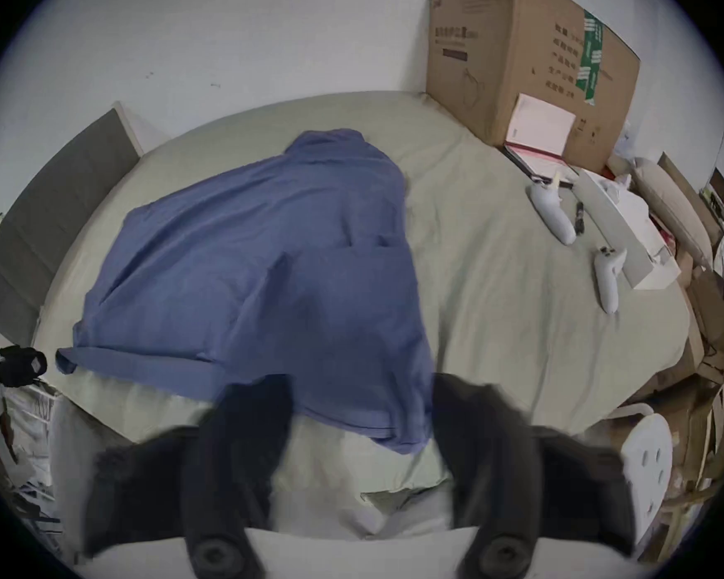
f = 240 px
What's the camera depth reading for the point at [328, 337], in mm? A rough figure will do. 209
What's the camera depth reading for the point at [252, 279], in mm? A rough figure will do. 253
What's the camera depth reading for the point at [532, 109], in mm? A rough figure will do. 358
What's the camera depth reading for the point at [322, 441], in mm? A rough figure will do. 178
What's the camera depth reading for the point at [370, 141], in mm? A rough figure will do. 448
What's the camera depth reading for the point at [219, 155], in mm? A rough figure will do. 483
How far from the point at [532, 109] is the point at [322, 441], in mm? A rough figure will do. 744
